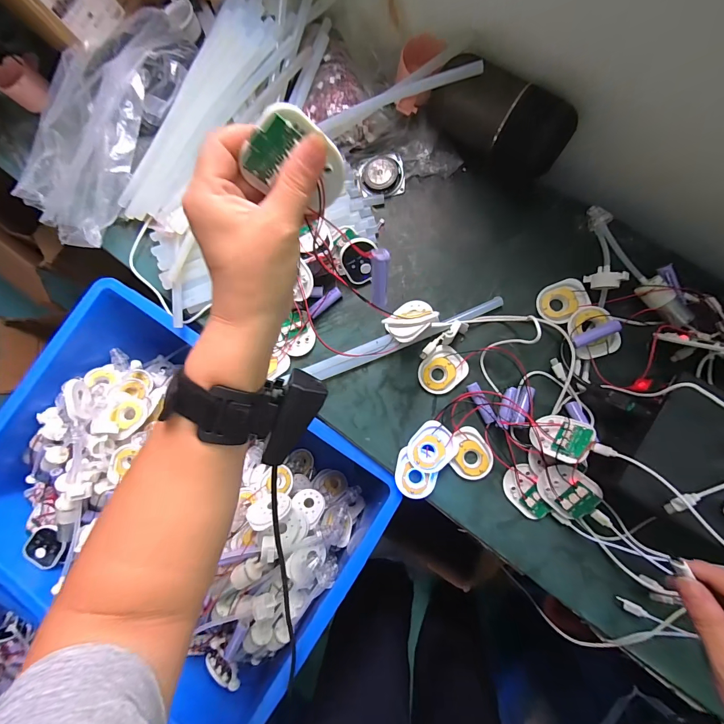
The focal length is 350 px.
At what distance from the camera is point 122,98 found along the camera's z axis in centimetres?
46.3

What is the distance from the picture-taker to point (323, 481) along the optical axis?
628 millimetres

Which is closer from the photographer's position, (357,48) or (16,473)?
(357,48)

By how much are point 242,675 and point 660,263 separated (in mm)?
757

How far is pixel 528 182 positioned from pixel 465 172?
0.079m

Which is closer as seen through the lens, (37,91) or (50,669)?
(50,669)

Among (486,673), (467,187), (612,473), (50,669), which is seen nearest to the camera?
(50,669)

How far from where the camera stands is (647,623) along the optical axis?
357 millimetres

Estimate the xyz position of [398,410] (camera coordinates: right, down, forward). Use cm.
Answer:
(4.5, 6.0, 43.6)

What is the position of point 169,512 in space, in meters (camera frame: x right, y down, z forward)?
(-0.113, 0.089, 0.204)

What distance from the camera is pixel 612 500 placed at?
373 mm

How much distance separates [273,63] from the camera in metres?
0.433

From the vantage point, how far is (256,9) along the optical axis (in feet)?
1.411

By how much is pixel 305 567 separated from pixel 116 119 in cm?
65.0

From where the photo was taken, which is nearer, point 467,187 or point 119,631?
point 119,631

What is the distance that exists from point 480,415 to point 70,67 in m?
0.743

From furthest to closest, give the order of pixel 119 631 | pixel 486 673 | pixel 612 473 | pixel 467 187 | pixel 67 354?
1. pixel 486 673
2. pixel 67 354
3. pixel 467 187
4. pixel 612 473
5. pixel 119 631

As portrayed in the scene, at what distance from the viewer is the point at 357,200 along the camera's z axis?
45.4 centimetres

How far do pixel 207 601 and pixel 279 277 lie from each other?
0.468 m

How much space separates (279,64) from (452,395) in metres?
0.470

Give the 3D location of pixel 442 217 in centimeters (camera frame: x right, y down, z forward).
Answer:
(10.7, -19.0, 45.6)

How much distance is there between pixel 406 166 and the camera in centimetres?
45.8

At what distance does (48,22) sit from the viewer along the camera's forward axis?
0.465 m
